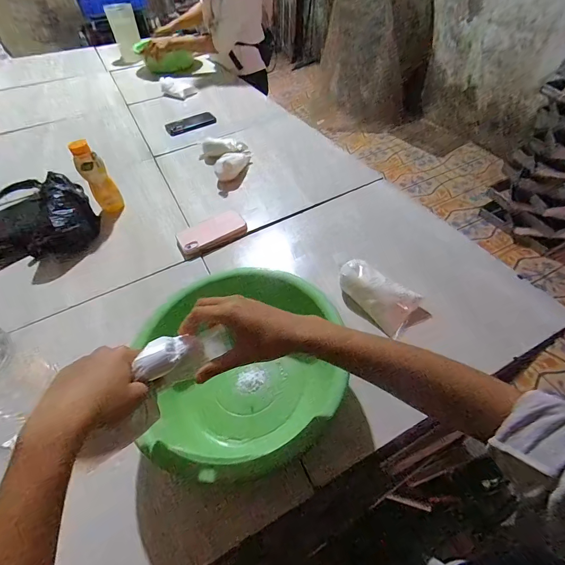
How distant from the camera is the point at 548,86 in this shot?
5.254ft

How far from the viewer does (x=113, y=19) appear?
1606 millimetres

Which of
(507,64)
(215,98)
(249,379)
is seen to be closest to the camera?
(249,379)

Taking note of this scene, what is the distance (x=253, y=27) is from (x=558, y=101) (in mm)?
1477

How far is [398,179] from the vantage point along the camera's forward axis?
7.903 ft

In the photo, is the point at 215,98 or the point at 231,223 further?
the point at 215,98

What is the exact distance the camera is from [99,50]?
179.2 cm

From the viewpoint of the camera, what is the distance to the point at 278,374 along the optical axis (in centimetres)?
51.3

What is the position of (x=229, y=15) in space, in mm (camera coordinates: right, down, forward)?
(-222, -1121, 1340)

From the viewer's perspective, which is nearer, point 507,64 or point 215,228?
point 215,228

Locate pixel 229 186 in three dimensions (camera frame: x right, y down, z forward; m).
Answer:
(-0.141, -0.257, 0.860)

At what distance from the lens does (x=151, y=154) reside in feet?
3.376

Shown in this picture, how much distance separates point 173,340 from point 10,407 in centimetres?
20.6

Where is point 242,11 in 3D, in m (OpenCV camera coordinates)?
(-0.170, -1.148, 1.351)

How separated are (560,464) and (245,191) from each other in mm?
772

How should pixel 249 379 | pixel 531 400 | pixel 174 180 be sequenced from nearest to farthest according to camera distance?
pixel 531 400, pixel 249 379, pixel 174 180

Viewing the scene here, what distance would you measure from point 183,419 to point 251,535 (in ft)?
0.558

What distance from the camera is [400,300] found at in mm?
547

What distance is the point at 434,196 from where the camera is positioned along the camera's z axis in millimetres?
2290

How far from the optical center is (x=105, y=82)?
150.0 cm

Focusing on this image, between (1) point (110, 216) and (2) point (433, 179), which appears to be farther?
(2) point (433, 179)

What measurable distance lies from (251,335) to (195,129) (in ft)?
3.296

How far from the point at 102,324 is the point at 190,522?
0.388 m
